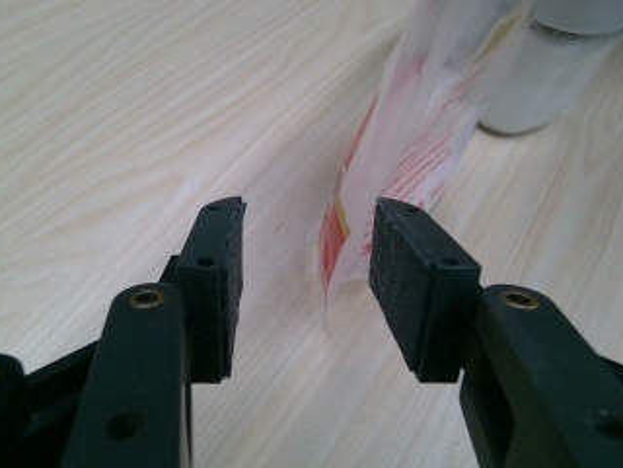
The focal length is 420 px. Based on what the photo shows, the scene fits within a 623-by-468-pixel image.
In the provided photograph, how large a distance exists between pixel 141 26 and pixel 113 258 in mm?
193

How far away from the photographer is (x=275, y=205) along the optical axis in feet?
0.697

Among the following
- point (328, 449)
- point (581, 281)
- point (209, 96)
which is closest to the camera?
point (328, 449)

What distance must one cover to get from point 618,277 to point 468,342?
183mm

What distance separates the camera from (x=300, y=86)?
271 millimetres

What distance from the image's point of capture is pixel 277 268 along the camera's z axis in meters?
0.192

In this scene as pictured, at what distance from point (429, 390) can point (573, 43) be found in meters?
0.185

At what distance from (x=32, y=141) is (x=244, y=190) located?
118 millimetres

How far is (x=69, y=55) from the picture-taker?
261mm

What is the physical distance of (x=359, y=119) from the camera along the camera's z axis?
0.260 metres

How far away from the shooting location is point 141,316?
68 mm

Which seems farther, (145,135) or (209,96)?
(209,96)

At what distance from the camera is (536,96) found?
246 millimetres

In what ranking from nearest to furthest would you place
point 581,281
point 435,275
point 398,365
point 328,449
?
1. point 435,275
2. point 328,449
3. point 398,365
4. point 581,281

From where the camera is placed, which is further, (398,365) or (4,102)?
(4,102)

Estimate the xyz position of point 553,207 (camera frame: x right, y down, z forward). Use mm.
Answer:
(131, -14, 239)

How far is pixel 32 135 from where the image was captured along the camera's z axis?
21.7cm

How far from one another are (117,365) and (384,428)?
0.127m

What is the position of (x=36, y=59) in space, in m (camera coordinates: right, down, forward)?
(-0.175, -0.111, 0.254)

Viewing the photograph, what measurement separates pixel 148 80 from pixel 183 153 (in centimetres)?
6.8

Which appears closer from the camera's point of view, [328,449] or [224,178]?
[328,449]

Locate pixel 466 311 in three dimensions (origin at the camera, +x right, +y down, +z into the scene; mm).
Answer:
(28, 14, 80)

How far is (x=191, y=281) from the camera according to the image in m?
0.078
